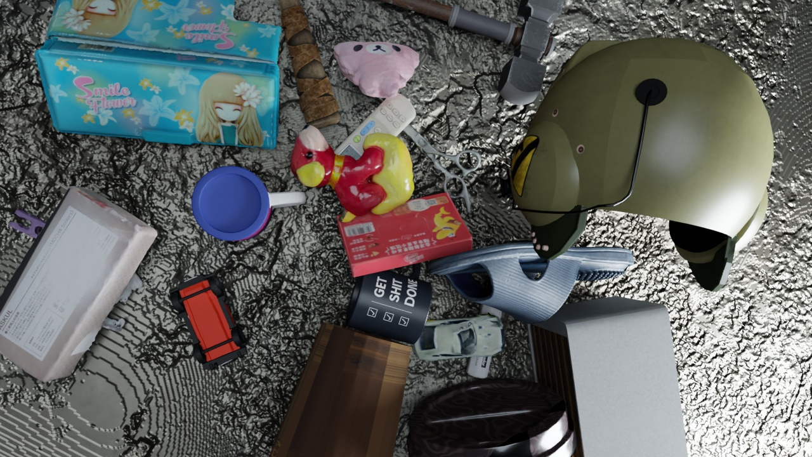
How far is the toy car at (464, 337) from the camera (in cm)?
66.1
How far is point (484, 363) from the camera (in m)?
0.673
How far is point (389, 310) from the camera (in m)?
0.615
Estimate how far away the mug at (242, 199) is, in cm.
61.8
